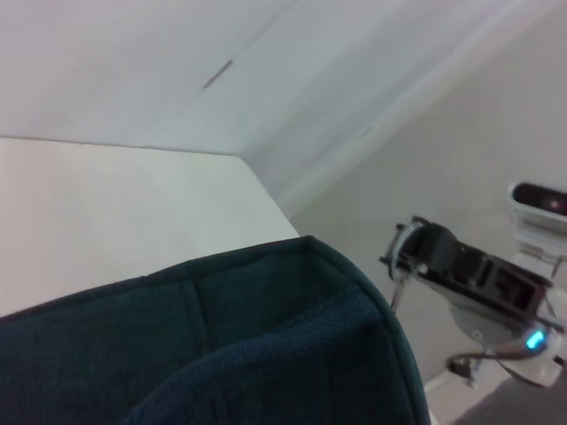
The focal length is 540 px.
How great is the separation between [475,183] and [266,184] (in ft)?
2.25

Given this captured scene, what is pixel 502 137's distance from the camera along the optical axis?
144.9 centimetres

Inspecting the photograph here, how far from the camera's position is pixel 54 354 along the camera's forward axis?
0.35m

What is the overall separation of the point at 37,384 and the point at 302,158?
0.81 metres

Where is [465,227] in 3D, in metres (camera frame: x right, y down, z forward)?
(0.522, 0.037, 1.511)

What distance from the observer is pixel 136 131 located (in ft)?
1.86

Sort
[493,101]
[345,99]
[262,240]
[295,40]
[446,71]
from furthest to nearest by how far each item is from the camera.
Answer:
[493,101], [446,71], [345,99], [262,240], [295,40]

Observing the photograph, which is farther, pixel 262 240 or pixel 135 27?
pixel 262 240

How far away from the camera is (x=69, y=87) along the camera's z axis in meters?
0.43

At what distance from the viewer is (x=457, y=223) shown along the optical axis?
1512 millimetres

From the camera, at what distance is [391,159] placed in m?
1.52

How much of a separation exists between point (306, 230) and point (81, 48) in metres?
1.25

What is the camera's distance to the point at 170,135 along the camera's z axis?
627mm

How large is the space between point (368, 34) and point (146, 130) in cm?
32.6

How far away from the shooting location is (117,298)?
0.42m

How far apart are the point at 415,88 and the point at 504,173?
1.551 ft

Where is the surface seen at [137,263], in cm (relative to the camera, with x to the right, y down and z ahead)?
(-12.6, 4.4, 48.7)

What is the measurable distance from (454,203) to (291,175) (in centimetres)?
57.7

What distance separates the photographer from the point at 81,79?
43.5cm

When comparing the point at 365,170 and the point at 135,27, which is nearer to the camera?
the point at 135,27

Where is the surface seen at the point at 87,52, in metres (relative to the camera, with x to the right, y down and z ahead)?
(-0.144, -0.123, 0.411)

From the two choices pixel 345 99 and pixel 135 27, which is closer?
pixel 135 27

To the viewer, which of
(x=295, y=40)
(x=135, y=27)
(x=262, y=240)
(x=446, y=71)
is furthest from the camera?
(x=446, y=71)
